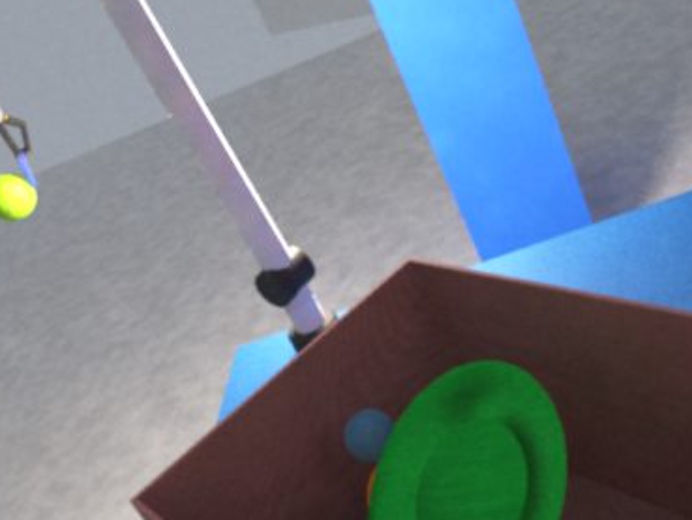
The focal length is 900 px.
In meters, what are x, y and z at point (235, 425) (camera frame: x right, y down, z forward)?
(-0.084, 0.125, 0.689)

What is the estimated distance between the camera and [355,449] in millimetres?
685

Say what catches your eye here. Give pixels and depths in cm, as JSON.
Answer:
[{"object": "plate", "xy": [467, 496], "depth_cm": 59.8}, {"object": "ball", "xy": [368, 434], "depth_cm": 67.9}]

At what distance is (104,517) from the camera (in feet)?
7.180

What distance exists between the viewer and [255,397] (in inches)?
27.42

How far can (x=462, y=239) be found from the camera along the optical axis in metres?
2.584

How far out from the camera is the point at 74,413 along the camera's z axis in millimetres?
2699

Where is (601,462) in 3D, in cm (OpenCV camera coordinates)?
(21.1, 16.8, 74.3)

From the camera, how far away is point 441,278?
0.750 meters

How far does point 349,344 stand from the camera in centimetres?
74.5

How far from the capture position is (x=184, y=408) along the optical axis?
8.052 ft
